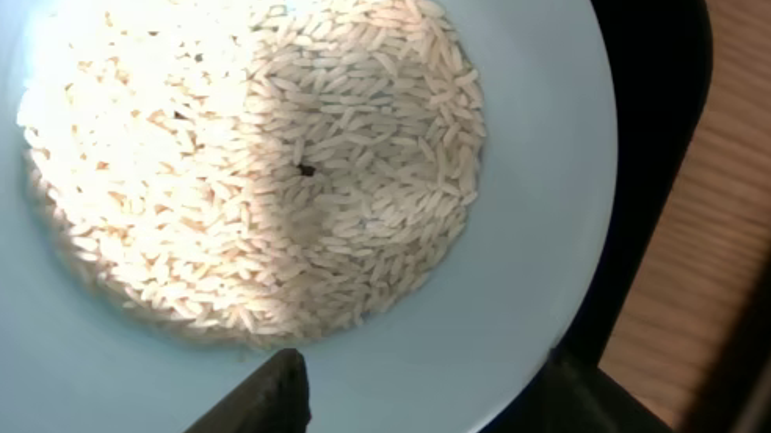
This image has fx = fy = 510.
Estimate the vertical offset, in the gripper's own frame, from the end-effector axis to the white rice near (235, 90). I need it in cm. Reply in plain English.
Viewed through the wrist-mounted camera, the white rice is displaced vertically from the gripper's boresight by 4.2 centimetres up.
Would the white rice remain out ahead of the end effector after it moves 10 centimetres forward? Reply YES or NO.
NO
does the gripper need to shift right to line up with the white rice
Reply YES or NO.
NO
